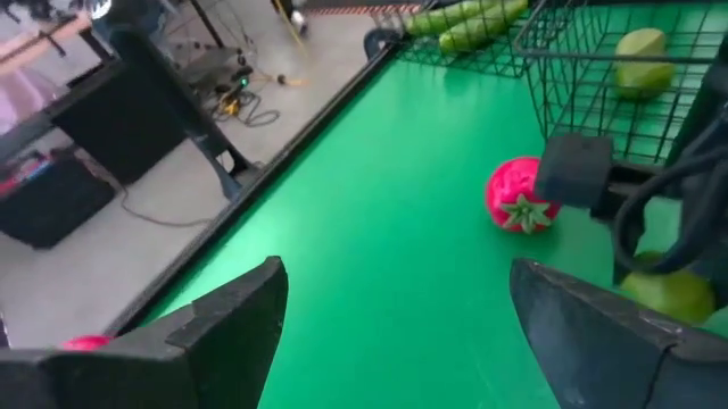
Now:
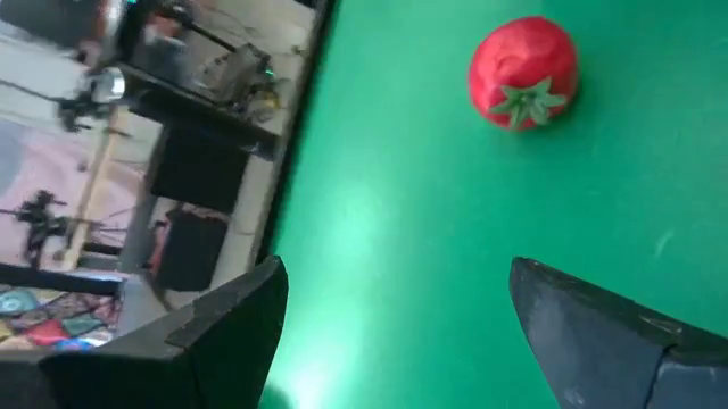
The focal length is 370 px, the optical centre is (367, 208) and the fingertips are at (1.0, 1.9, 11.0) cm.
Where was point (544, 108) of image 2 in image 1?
[533, 222]
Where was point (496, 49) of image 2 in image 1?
[521, 169]
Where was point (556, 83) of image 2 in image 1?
[550, 209]
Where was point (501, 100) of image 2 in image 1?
[512, 202]
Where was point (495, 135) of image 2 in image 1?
[484, 228]
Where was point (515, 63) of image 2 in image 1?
[531, 183]
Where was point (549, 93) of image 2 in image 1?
[543, 214]
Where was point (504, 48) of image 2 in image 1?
[526, 170]
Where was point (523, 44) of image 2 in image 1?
[536, 174]
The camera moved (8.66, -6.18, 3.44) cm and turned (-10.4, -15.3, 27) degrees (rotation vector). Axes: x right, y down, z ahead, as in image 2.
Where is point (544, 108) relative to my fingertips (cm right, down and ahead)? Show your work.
In image 1: (533, 222)
Lens distortion: small
Without the rotation = (533, 222) rotated by (10.4, 15.3, -27) degrees = (643, 33)
Disparity in x = 643 - 544 = 99 px
Pixels from centre = 643 - 367 = 276 px
Depth = (focal length * move right - pixels from centre * move ahead) / disparity = (370 * 8.66 - 276 * 3.44) / 99 = (3204.2 - 949.44) / 99 = 2254.76 / 99 = 22.8 cm
Right of the camera: about 11.0 cm
Down from the camera: about -6.2 cm
Offset = (right, down, depth) - fingertips = (11.0, -6.2, 22.8) - (1.0, 1.9, 11.0) = (10.0, -8.1, 11.8) cm
Between the fingers? no
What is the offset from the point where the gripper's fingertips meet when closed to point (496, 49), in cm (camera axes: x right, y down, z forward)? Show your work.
In image 1: (521, 169)
Lens distortion: small
Without the rotation = (521, 169) rotated by (10.4, 15.3, -27) degrees = (602, -20)
Disparity in x = 602 - 496 = 106 px
Pixels from centre = 602 - 367 = 235 px
Depth = (focal length * move right - pixels from centre * move ahead) / disparity = (370 * 8.66 - 235 * 3.44) / 106 = (3204.2 - 808.4) / 106 = 2395.8 / 106 = 22.6 cm
Right of the camera = (x - centre x) * depth / focal length = (496 - 367) * 22.6 / 370 = 7.9 cm
Down from the camera = (y - centre y) * depth / focal length = (49 - 208) * 22.6 / 370 = -9.7 cm
Offset = (right, down, depth) - fingertips = (7.9, -9.7, 22.6) - (1.0, 1.9, 11.0) = (6.9, -11.6, 11.6) cm
Between the fingers? no
